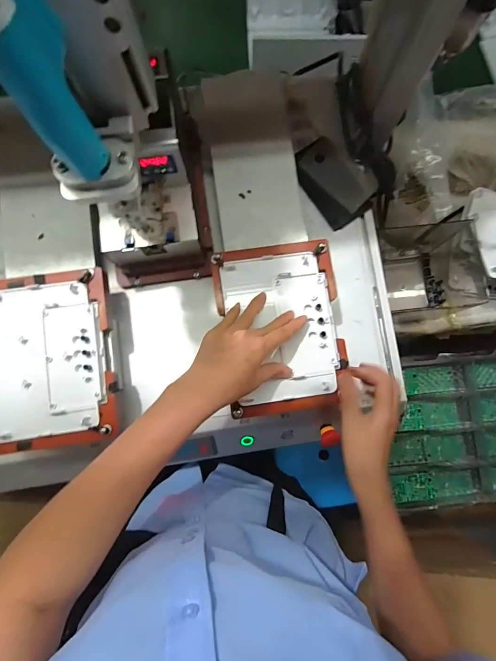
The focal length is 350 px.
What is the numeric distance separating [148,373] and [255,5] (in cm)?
77.4

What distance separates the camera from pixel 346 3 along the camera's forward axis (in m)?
0.639

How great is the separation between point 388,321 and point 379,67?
33.6cm

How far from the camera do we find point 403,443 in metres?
0.806

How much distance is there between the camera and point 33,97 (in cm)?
21.1

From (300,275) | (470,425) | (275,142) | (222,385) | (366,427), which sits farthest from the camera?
(470,425)

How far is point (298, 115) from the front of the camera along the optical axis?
56.3cm

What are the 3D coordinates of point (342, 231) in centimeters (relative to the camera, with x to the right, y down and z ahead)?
(14.7, -15.2, 53.0)

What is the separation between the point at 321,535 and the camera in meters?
0.448

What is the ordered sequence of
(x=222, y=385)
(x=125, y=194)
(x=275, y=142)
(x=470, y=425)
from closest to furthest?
(x=125, y=194) → (x=222, y=385) → (x=275, y=142) → (x=470, y=425)

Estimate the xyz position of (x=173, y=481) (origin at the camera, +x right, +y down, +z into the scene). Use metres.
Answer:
(-0.117, 0.239, 0.543)

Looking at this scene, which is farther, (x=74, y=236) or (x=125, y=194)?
(x=74, y=236)

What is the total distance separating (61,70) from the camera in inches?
8.43

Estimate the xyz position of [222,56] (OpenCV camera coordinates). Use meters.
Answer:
(-0.054, -0.605, 0.790)

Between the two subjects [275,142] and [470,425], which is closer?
[275,142]

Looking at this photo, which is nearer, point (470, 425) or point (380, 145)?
point (380, 145)

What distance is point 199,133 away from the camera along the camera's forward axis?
0.548 metres

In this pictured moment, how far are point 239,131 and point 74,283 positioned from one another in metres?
0.327

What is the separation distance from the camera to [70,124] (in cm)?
23.9

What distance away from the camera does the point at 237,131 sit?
1.747 feet

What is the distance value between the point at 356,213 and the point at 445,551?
41.01 inches

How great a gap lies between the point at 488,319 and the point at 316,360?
1.418 ft
